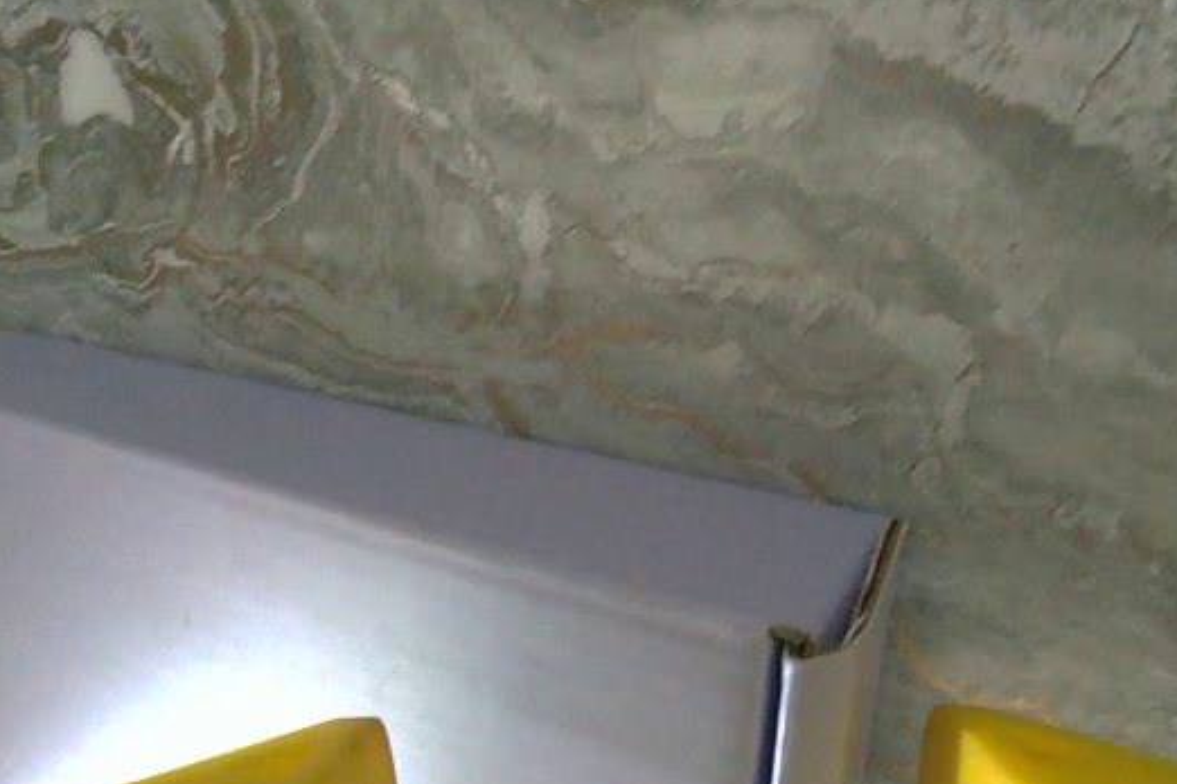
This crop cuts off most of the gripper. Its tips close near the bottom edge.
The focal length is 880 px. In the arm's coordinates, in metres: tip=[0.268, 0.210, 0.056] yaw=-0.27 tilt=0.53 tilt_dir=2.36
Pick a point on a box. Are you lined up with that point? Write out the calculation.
Box: at (616, 658)
Spot straight below the gripper: (663, 748)
Offset right in the picture ~ -0.005 m
Offset up in the picture ~ 0.009 m
Picture right, in the arm's axes = (cos(yaw), sin(yaw)) = (cos(-0.27), sin(-0.27)) = (0.964, -0.267)
Picture up, in the arm's axes = (-sin(yaw), cos(yaw)) = (0.267, 0.964)
Move = offset right * picture right + offset up * picture up = -0.005 * (0.964, -0.267) + 0.009 * (0.267, 0.964) = (-0.002, 0.010) m
Target = tip + move = (0.268, 0.210) + (-0.002, 0.010) = (0.266, 0.220) m
Distance to move = sqrt((-0.002)**2 + 0.010**2) = 0.010 m
Lined up (within 0.02 m)? 0.010 < 0.02, so yes
